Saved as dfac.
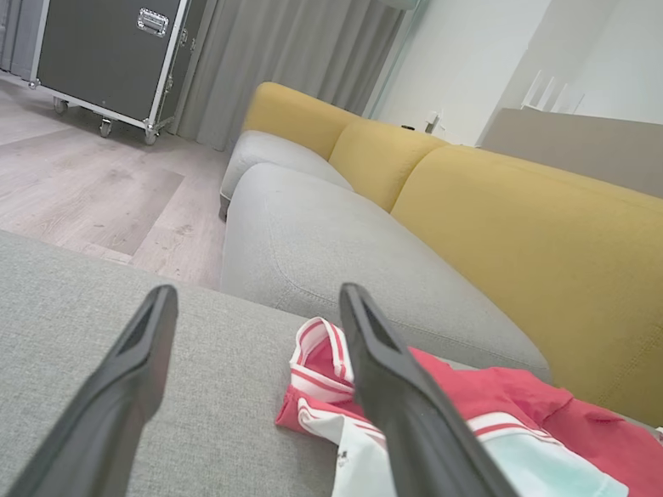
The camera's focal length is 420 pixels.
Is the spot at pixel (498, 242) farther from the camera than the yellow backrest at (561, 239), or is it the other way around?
spot at pixel (498, 242)

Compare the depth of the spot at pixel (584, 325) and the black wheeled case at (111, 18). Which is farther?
black wheeled case at (111, 18)

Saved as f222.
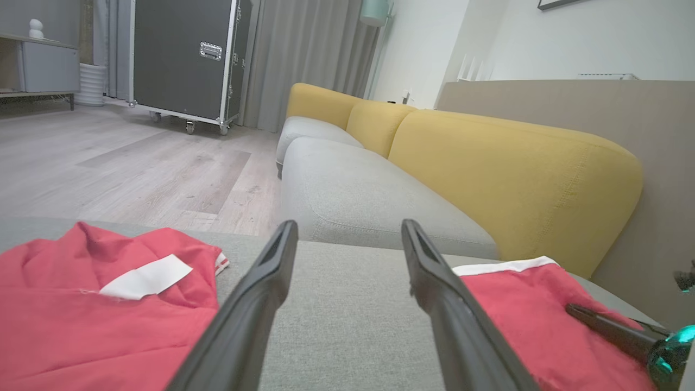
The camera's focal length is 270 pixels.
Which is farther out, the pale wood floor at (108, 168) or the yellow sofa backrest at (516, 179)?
pale wood floor

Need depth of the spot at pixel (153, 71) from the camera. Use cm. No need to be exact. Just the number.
198

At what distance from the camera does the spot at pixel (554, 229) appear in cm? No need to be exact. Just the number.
68

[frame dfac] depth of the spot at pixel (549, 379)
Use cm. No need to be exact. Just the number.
80

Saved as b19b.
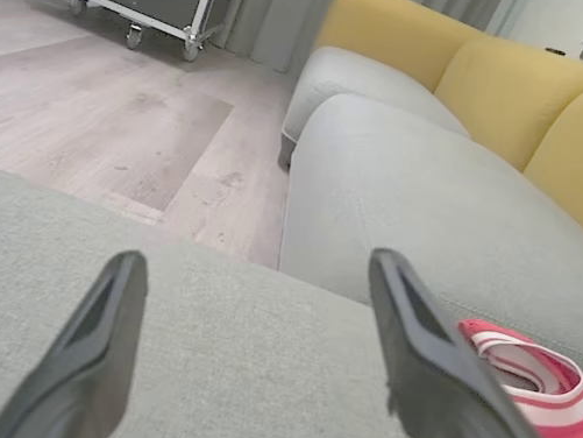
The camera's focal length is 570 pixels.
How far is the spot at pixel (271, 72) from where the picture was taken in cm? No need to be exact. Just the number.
331

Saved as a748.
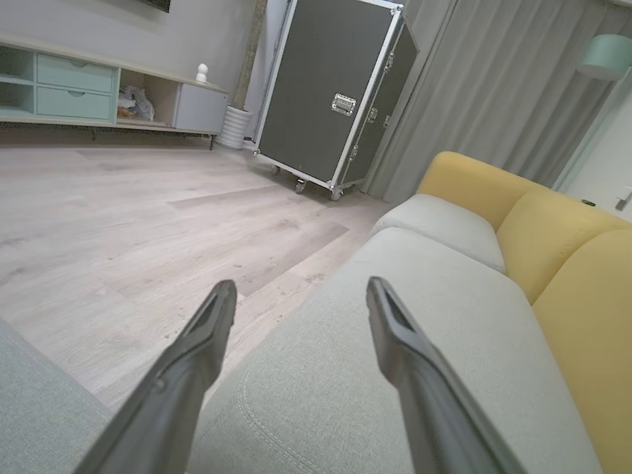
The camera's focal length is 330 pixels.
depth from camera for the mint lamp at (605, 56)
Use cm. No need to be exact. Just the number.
214

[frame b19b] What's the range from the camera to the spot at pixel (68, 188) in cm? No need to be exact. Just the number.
116

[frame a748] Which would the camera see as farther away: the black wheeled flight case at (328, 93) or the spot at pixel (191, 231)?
black wheeled flight case at (328, 93)

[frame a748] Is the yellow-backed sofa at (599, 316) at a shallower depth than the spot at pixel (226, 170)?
yes

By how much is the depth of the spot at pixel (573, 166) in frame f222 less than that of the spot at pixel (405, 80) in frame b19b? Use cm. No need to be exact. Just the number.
174

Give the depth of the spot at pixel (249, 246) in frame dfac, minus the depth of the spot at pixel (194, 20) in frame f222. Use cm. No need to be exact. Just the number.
-110

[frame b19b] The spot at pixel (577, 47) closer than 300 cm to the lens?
yes

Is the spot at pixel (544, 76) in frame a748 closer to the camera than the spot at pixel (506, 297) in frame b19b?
no

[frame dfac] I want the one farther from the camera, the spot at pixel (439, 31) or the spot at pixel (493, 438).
spot at pixel (439, 31)

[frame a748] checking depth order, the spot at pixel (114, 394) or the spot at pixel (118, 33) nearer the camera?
spot at pixel (114, 394)

